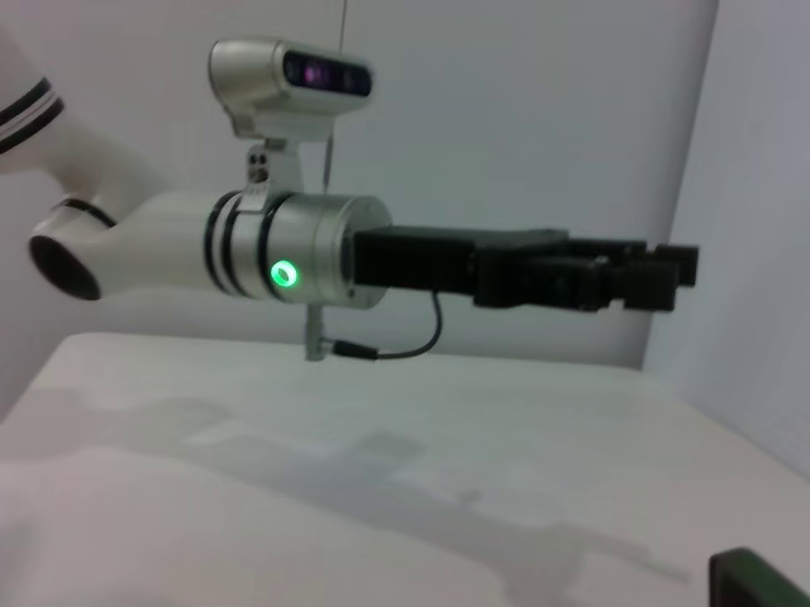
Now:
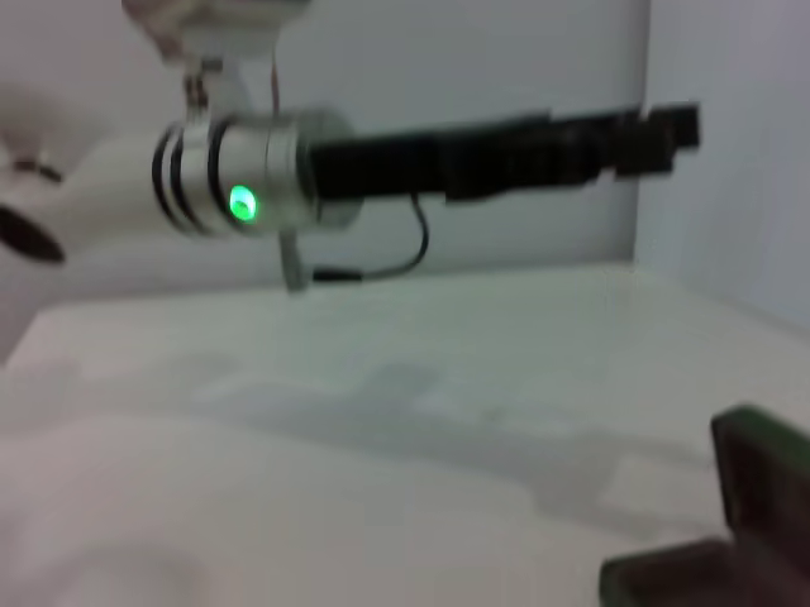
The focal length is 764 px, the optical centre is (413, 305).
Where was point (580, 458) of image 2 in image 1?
[567, 567]
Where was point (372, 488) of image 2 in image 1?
[364, 567]
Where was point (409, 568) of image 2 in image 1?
out of view
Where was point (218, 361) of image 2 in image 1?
[229, 414]
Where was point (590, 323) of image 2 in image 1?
[591, 430]
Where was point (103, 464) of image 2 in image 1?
[109, 502]
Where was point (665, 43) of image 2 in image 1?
[695, 174]
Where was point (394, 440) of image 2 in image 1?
[389, 521]
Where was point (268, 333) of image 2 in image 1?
[280, 393]
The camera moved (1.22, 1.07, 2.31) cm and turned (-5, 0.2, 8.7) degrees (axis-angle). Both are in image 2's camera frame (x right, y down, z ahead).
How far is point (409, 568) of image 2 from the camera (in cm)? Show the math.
In image 1: out of view, so can't triangulate
Depth ≈ 33.8 cm
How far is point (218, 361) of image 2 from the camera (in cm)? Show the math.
In image 1: (229, 414)
Lens distortion: small
Without the rotation = (229, 414) rotated by (5, -0.2, -8.7) degrees = (241, 373)
Disparity in x = 241 - 218 = 23 px
Pixels from centre = 241 - 413 = -172 px
Depth = (focal length · move right - pixels from centre · move ahead) / disparity = (764 · 1.22 - (-172) · 2.31) / 23 = (932.08 - (-397.32)) / 23 = 1329.4 / 23 = 57.8 cm
